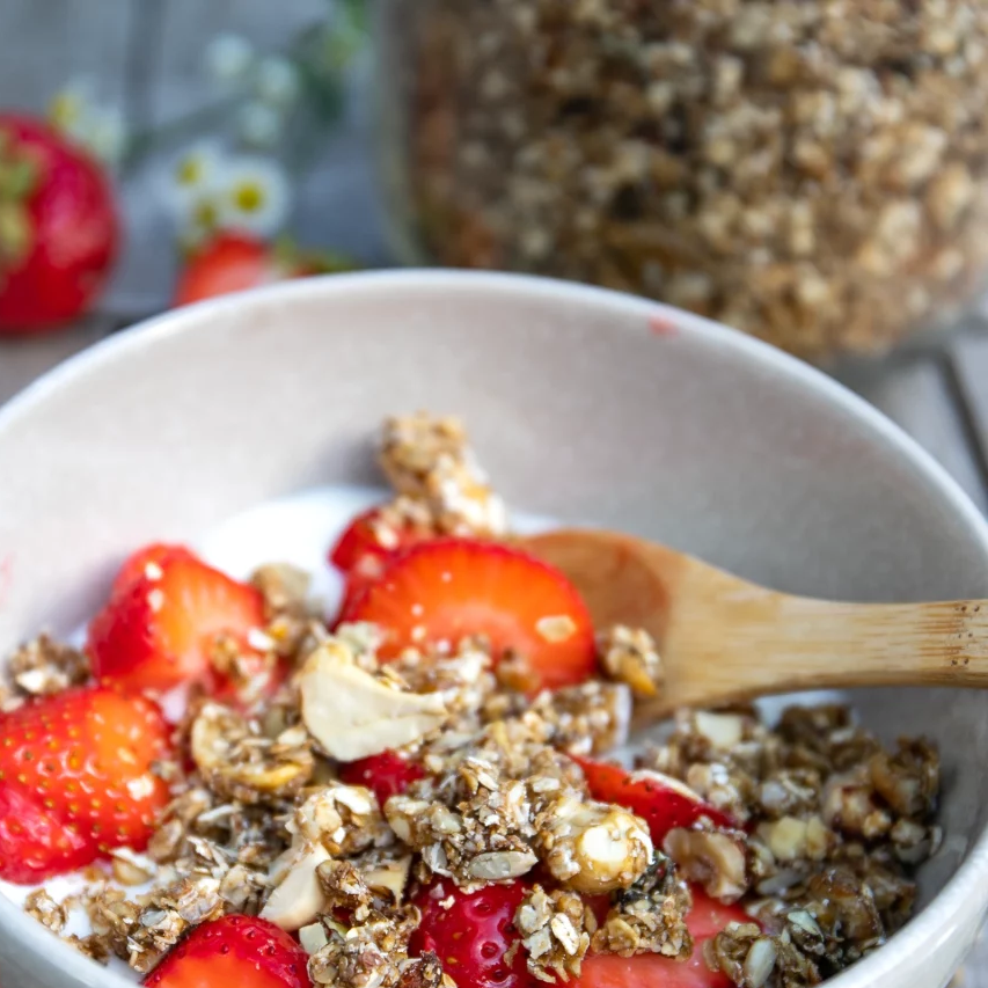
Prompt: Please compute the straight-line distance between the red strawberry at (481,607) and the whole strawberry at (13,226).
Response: approx. 13 centimetres

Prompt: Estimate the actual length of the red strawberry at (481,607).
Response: approx. 3 centimetres

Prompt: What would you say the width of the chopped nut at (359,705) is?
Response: approx. 1 centimetre

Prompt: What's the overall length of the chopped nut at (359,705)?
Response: approx. 2 centimetres

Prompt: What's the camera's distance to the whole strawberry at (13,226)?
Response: approx. 39 centimetres

